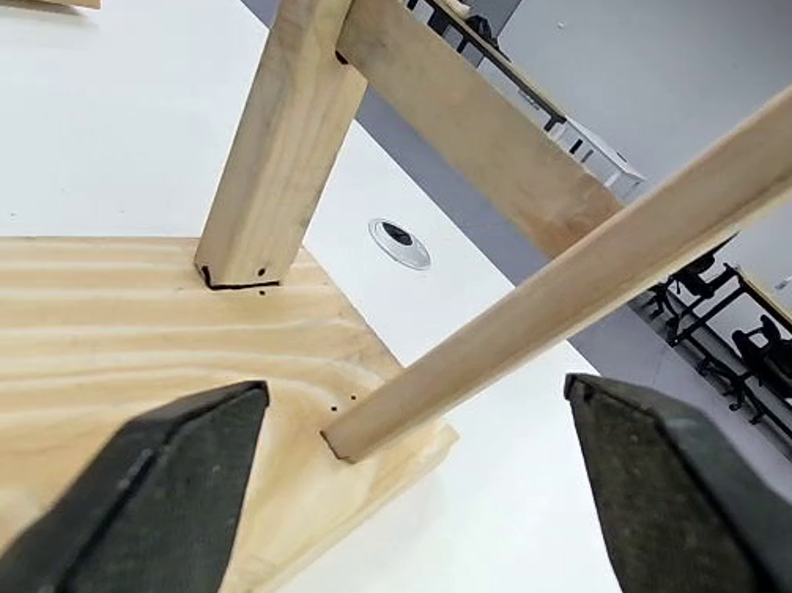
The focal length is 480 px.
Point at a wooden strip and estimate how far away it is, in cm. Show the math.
Position in the image: (536, 184)
Edges: (440, 149), (494, 90)
Apparent size = sqrt((494 - 440)**2 + (149 - 90)**2) = 80 px
True size ~ 2.4 cm
Distance from the camera = focal length * true size / apparent size = 480 * 2.4 / 80 = 14.4 cm
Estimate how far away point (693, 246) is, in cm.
10.6
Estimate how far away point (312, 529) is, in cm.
16.0
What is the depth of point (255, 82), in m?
0.17
